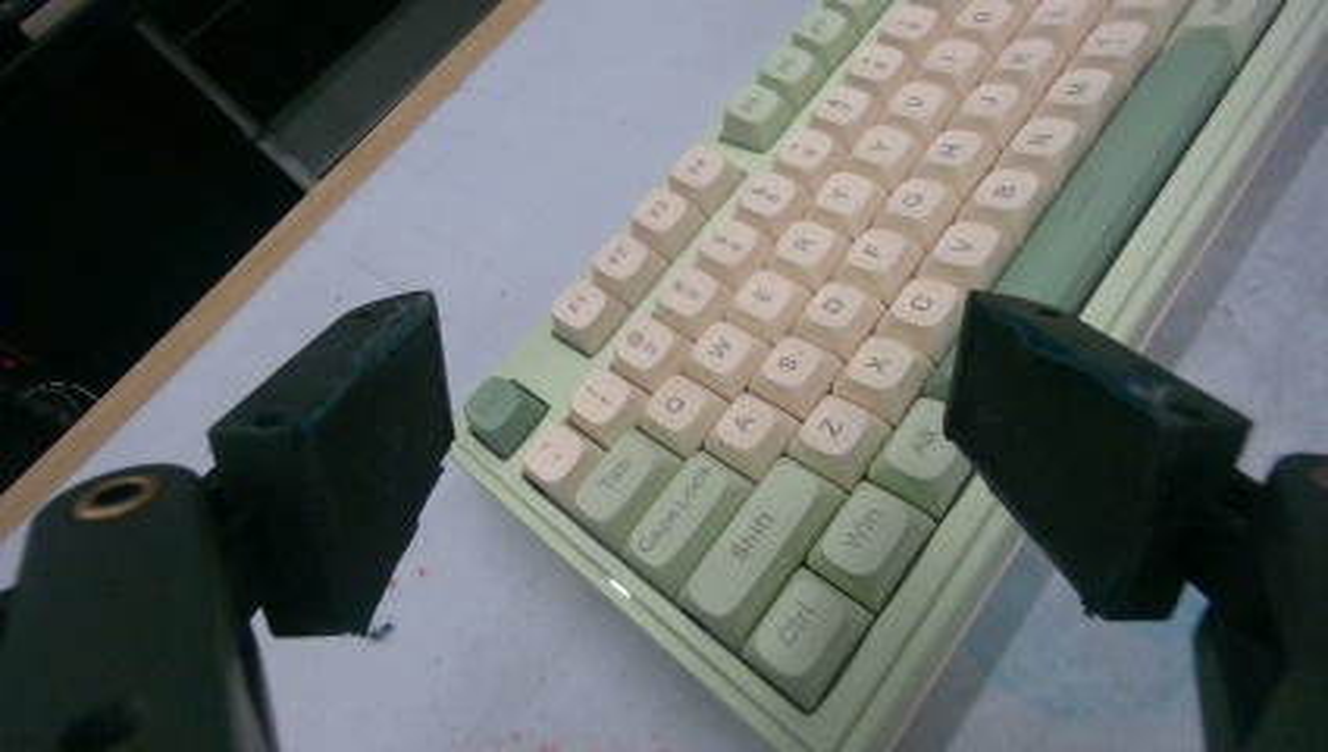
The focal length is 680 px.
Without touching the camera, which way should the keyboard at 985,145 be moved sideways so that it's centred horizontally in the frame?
Left
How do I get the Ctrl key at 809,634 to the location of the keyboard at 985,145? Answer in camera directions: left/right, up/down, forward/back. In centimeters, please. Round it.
Right by 6 centimeters; up by 11 centimeters; forward by 5 centimeters
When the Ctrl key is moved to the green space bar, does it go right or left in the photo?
Right
